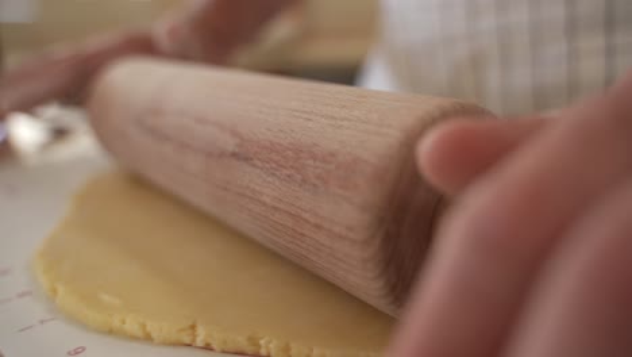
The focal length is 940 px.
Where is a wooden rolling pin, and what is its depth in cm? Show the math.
Pixel: (285, 164)
Edges: (93, 88), (431, 223)
Size in the image = √((431 - 93)² + (223 - 88)²) = 364 px
True size ≈ 14.0 cm
Distance = focal length · true size / size in the image = 940 · 14.0 / 364 = 36.2 cm
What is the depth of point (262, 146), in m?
0.373
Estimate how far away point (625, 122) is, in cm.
25.9
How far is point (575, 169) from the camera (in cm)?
25.1
